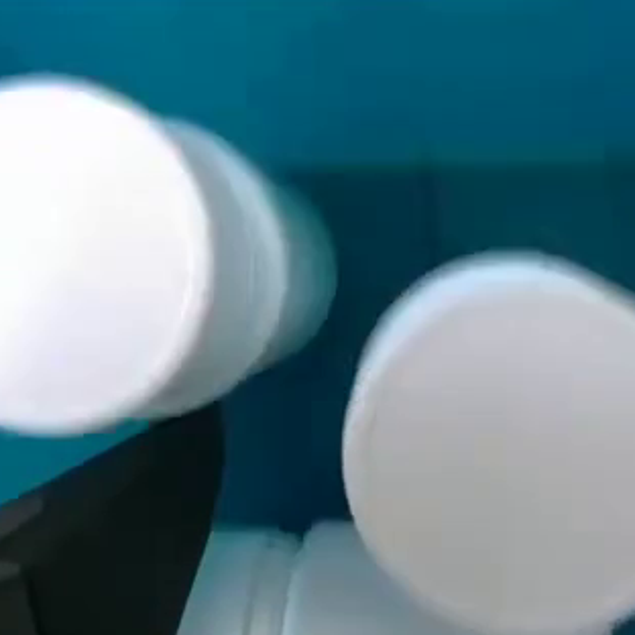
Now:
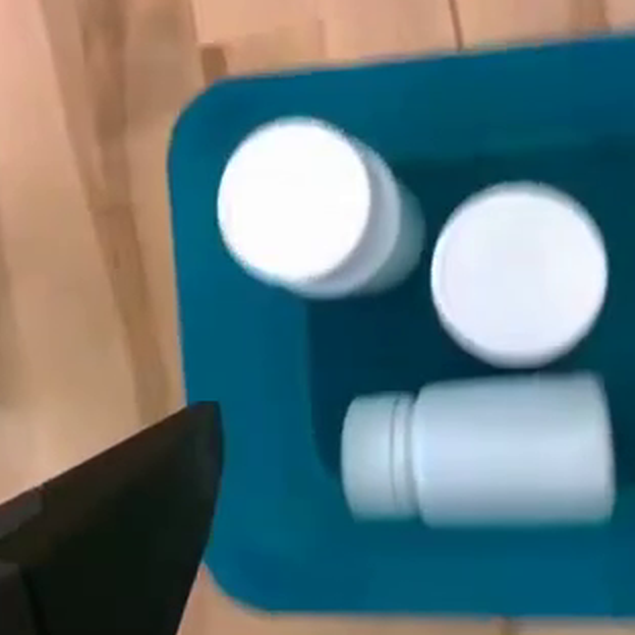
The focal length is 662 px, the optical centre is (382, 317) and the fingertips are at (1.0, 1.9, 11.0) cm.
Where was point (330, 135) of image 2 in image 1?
[128, 118]
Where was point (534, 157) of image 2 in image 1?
[525, 173]
